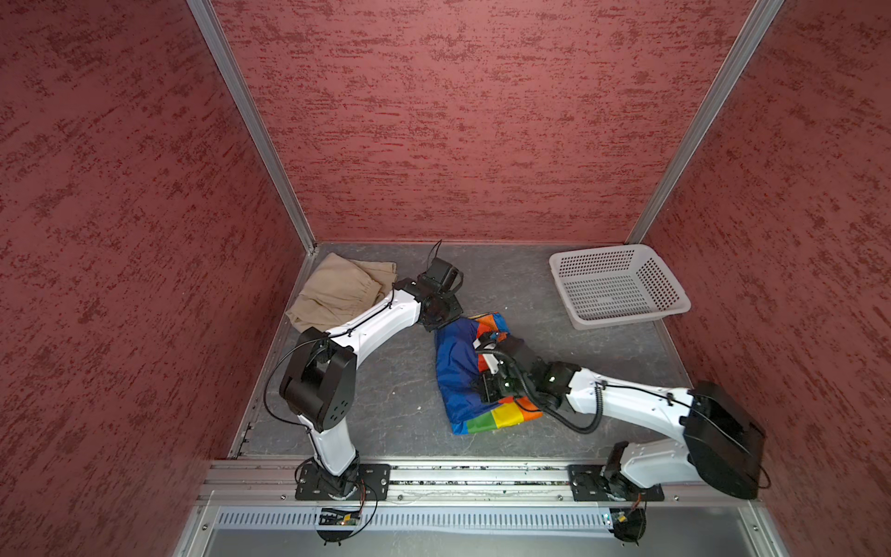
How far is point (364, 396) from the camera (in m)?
0.88
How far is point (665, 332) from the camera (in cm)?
107.7
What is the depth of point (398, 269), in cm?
115.9
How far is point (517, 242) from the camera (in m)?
1.26
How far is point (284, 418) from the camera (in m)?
0.84
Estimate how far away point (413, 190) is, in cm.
109.2
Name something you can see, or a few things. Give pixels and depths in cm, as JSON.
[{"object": "white slotted cable duct", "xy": [598, 517], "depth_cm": 71.8}]
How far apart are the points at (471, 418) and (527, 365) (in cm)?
26.2
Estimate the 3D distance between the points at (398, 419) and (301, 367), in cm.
43.6
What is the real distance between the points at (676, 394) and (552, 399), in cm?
19.2
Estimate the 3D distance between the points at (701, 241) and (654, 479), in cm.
65.7
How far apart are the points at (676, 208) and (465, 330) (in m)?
0.76
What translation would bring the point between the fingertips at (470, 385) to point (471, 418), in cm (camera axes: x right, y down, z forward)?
0.2, 7.8, -0.9
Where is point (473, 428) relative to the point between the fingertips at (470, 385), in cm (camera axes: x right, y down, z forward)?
0.5, 9.7, -1.6
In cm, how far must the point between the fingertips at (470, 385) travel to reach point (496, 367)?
10.4
